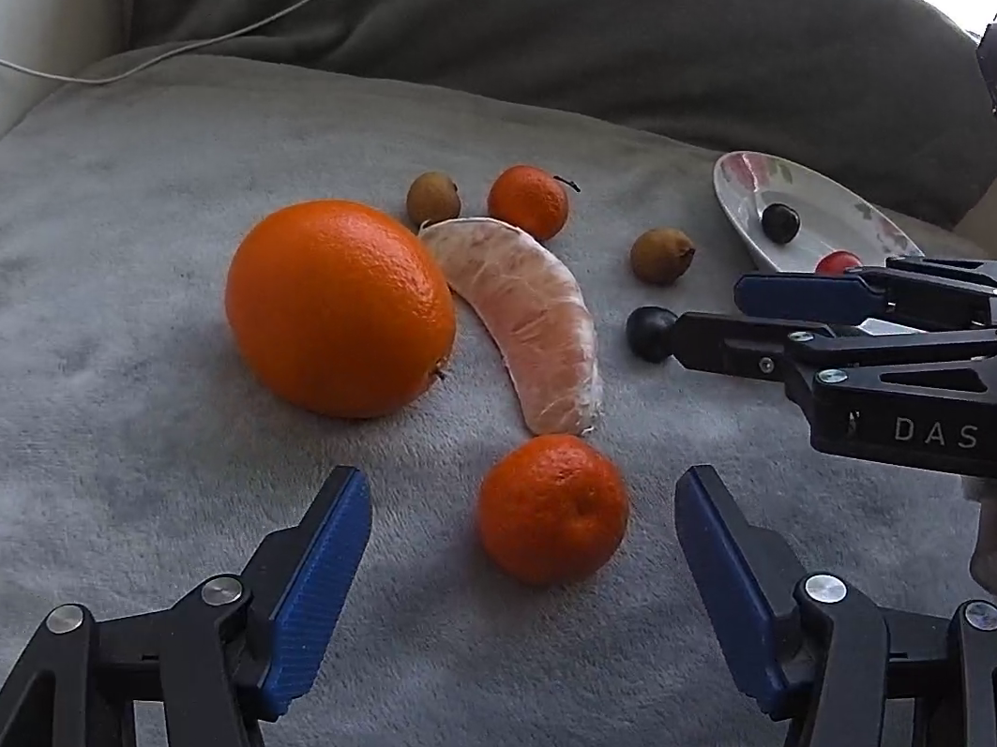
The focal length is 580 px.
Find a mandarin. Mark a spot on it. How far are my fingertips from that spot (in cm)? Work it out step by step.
Where the fingertips would meet: pixel (523, 476), depth ≈ 13.1 cm
Mandarin: pixel (552, 510), depth ≈ 13.7 cm
Ahead = object depth - fingertip depth = 13.7 - 13.1 = 0.6 cm
Right of the fingertips ≈ 0.7 cm
Down from the fingertips ≈ 1.1 cm
Total distance = sqrt(ahead^2 + right^2 + down^2) = sqrt(0.6^2 + 0.7^2 + 1.1^2) = 1.4 cm
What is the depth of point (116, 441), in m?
0.14
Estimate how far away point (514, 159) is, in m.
0.31
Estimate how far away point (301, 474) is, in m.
0.15
